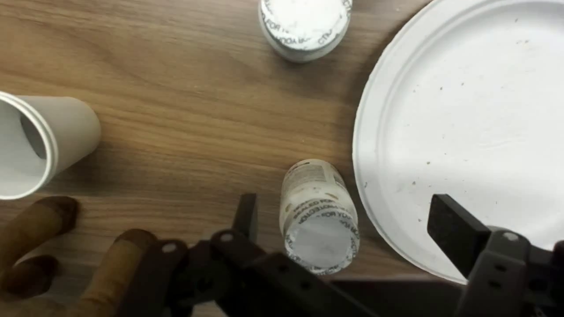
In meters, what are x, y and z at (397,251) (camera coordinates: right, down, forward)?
(0.083, 0.066, 0.236)

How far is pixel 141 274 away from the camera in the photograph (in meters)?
0.095

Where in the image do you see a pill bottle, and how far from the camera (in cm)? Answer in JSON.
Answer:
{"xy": [320, 219], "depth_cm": 16.0}

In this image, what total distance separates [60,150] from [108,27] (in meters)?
0.093

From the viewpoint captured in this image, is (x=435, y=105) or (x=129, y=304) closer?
(x=129, y=304)

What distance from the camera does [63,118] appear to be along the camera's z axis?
0.199 m

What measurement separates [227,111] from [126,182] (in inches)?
3.87

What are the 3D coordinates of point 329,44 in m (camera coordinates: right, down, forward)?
(0.021, -0.053, 0.146)

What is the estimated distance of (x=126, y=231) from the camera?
0.255 m

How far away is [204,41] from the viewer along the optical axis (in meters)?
0.222

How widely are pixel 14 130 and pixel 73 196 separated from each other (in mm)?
64

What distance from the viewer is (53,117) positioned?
0.189 m

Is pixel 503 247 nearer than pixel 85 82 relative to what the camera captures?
Yes

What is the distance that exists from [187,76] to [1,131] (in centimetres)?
12.0

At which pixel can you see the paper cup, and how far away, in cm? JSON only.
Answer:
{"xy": [72, 127], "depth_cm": 20.5}

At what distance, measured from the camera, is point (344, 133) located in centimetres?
23.6

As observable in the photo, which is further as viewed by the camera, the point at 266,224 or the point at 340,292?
the point at 266,224

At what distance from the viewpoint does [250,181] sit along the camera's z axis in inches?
9.77

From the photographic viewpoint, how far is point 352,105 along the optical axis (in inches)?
9.08
